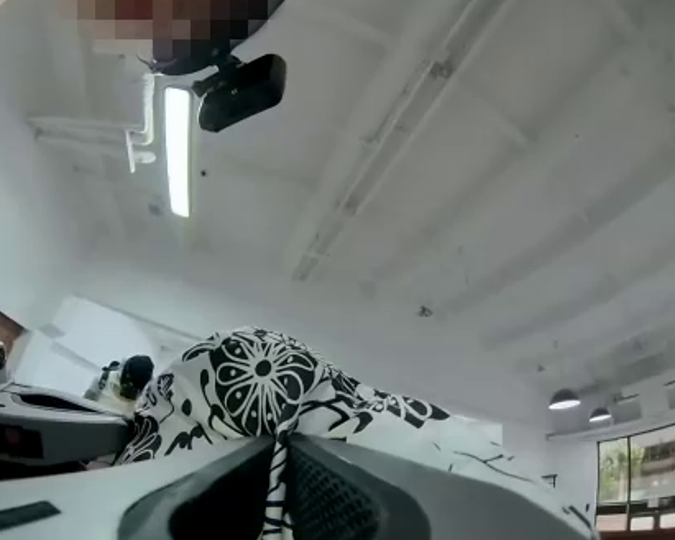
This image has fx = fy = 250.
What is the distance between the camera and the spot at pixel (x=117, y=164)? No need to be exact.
7 feet
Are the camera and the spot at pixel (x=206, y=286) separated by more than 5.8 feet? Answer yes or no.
yes
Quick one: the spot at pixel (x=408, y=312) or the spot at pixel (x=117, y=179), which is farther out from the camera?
the spot at pixel (x=408, y=312)
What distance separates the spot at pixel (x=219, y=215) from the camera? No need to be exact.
10 feet
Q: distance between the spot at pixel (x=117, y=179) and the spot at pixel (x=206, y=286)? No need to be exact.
6 feet
